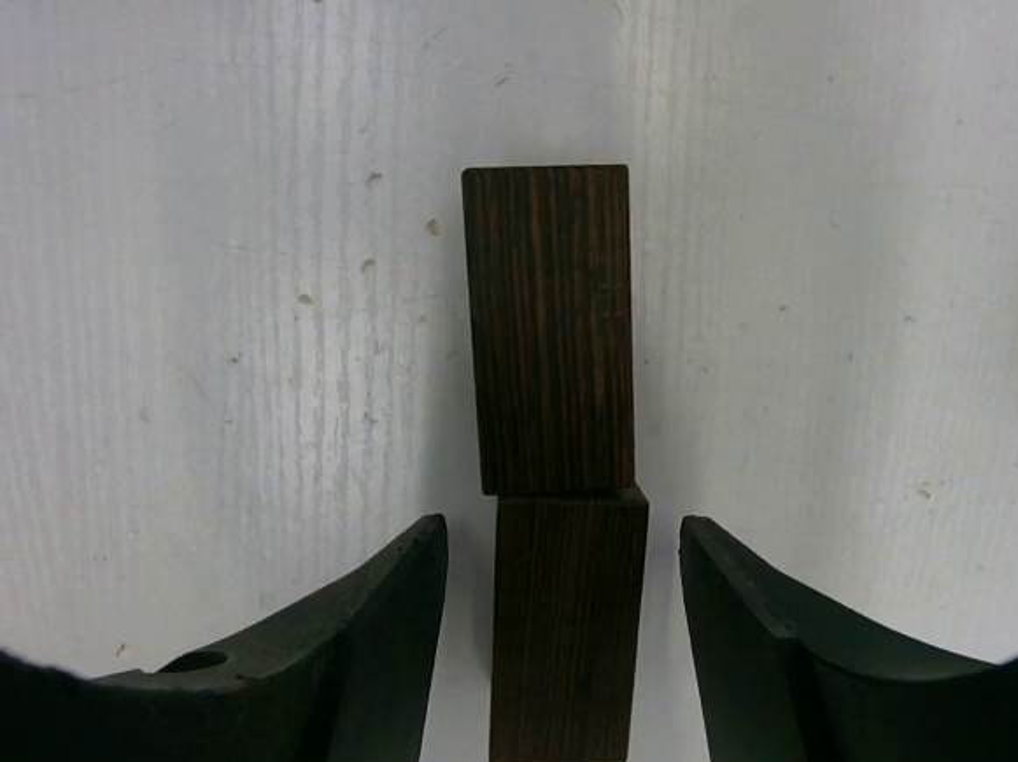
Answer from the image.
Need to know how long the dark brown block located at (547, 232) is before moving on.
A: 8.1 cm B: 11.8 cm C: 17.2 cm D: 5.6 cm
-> D
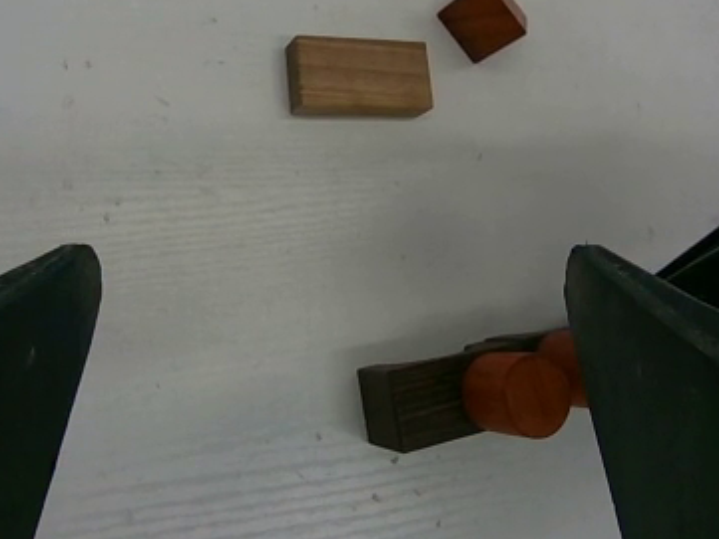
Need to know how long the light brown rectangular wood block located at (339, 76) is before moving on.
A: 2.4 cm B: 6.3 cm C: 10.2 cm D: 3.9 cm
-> B
